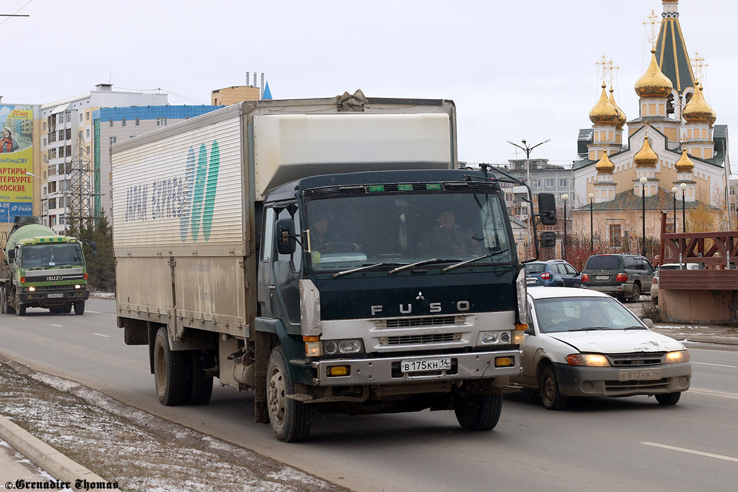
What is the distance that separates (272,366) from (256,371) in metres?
0.38

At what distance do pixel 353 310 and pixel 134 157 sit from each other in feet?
20.9

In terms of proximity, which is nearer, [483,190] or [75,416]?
[483,190]

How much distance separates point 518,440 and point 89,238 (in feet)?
184

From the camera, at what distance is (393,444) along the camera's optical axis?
30.7ft

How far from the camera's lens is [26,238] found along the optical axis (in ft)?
123

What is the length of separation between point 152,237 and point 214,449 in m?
4.37

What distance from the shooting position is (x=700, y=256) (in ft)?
84.9

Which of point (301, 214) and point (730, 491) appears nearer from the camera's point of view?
point (730, 491)

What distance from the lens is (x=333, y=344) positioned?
855 centimetres

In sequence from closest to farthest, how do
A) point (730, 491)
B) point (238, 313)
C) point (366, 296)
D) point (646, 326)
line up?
point (730, 491)
point (366, 296)
point (238, 313)
point (646, 326)

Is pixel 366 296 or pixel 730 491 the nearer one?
pixel 730 491

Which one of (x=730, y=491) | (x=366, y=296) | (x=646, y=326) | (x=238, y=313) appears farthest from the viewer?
(x=646, y=326)

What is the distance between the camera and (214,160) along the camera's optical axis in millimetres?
10758

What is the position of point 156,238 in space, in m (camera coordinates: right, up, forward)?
(-2.74, 0.10, 12.77)

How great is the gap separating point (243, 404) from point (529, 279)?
23.2 m

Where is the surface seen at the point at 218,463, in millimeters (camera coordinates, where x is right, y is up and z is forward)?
(-1266, -1824, 8312)

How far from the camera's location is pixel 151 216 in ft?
42.4

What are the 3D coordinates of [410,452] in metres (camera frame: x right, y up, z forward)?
(0.37, -1.86, 8.90)

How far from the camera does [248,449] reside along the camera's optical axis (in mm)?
9164

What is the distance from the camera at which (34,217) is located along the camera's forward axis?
41.6 meters

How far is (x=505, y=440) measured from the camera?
31.1ft

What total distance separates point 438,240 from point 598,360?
3.09 metres
